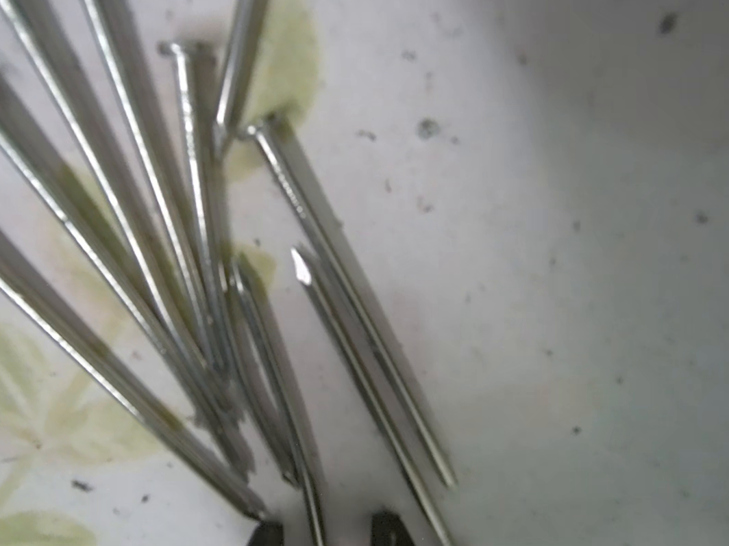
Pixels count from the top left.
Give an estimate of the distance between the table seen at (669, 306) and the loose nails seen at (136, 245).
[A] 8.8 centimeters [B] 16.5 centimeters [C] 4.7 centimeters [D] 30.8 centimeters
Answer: [A]
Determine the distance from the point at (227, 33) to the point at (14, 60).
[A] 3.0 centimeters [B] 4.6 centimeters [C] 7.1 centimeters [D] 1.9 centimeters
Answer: [A]
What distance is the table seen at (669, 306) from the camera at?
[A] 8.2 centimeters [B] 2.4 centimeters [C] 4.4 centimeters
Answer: [A]
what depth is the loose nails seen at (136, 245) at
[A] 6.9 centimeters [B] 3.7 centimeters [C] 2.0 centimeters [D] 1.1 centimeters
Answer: [A]
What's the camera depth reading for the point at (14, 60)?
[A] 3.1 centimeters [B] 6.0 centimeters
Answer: [B]
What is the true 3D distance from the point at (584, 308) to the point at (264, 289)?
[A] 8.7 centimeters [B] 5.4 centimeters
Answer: [B]
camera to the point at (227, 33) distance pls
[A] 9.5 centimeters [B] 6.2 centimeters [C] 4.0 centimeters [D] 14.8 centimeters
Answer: [B]
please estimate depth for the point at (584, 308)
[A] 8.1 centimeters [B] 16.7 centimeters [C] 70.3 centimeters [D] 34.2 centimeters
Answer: [A]
